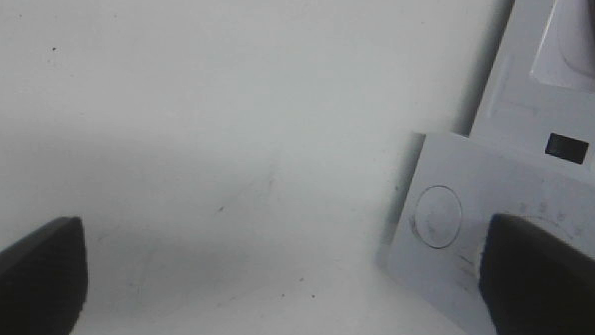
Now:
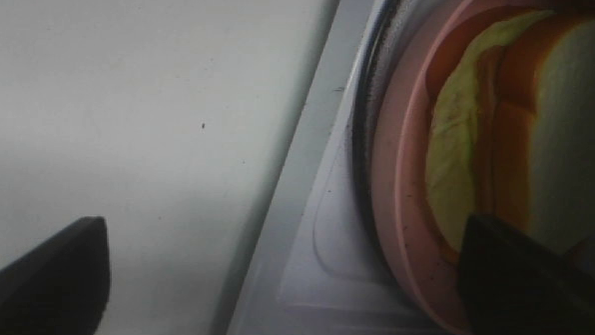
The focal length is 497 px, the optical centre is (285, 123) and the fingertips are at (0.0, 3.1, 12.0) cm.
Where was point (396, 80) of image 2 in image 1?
out of view
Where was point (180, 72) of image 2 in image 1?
out of view
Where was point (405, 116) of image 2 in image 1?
out of view
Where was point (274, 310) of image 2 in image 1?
[528, 83]
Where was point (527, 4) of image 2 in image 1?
out of view
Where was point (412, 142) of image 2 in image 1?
out of view
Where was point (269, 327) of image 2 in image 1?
[526, 98]
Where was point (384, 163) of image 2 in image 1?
out of view
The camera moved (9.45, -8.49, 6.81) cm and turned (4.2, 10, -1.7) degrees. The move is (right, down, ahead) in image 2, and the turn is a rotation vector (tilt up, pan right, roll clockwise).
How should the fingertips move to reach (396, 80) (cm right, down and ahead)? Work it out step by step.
Match in image 1: out of view, so can't triangulate
Depth ≈ 24.2 cm
Right of the camera = (x − centre x) × depth / focal length = (396 − 285) × 24.2 / 497 = 5.4 cm
Down from the camera = (y − centre y) × depth / focal length = (80 − 123) × 24.2 / 497 = -2.1 cm
From the fingertips = (right, down, depth) − fingertips = (5.4, -2.1, 24.2) − (0.0, 3.1, 12.0) = (5.4, -5.2, 12.2) cm
Between the fingers? no
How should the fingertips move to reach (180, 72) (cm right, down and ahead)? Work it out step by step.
Match in image 1: out of view, so can't triangulate
Depth ≈ 25.2 cm
Right of the camera = (x − centre x) × depth / focal length = (180 − 285) × 25.2 / 497 = -5.3 cm
Down from the camera = (y − centre y) × depth / focal length = (72 − 123) × 25.2 / 497 = -2.6 cm
From the fingertips = (right, down, depth) − fingertips = (-5.3, -2.6, 25.2) − (0.0, 3.1, 12.0) = (-5.3, -5.7, 13.2) cm
Between the fingers? no
